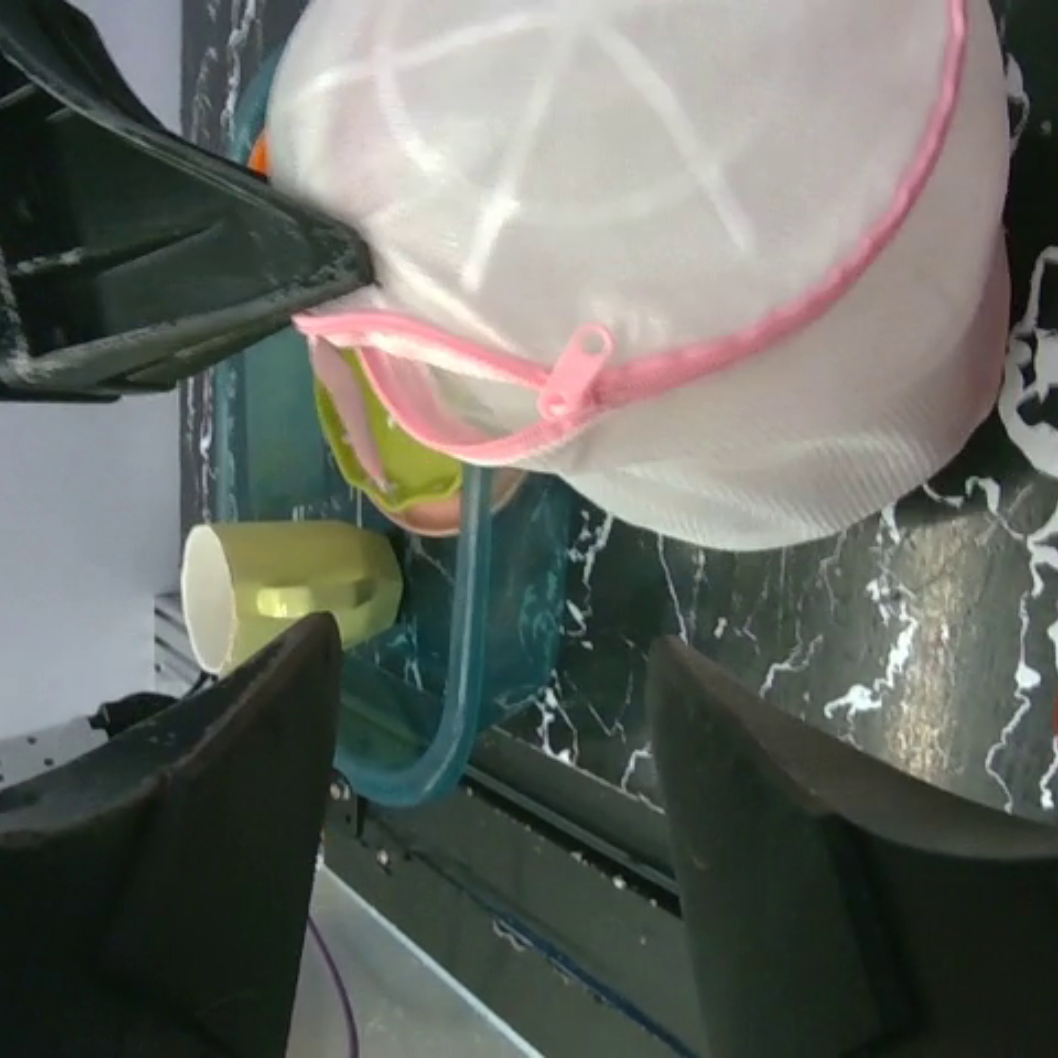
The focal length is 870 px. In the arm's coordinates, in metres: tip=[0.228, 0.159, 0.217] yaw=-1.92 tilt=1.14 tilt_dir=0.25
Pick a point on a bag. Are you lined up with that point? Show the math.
Bag: pixel (684, 236)
Where the gripper would land if it went straight down: (977, 583)
Gap right in the picture ≈ 0.003 m
Gap up in the picture ≈ 0.081 m
Picture right, in the arm's axes = (cos(yaw), sin(yaw)) = (cos(-1.92), sin(-1.92)) = (-0.342, -0.940)
Picture up, in the arm's axes = (-sin(yaw), cos(yaw)) = (0.940, -0.342)
Move = gap right · picture right + gap up · picture up = 0.003 · (-0.342, -0.940) + 0.081 · (0.940, -0.342) = (0.075, -0.031) m
New position = tip + move = (0.228, 0.159) + (0.075, -0.031) = (0.303, 0.128) m
Length of the move = √(0.075² + (-0.031)²) = 0.081 m
Lined up (within 0.02 m)? 0.081 ≥ 0.02, so no
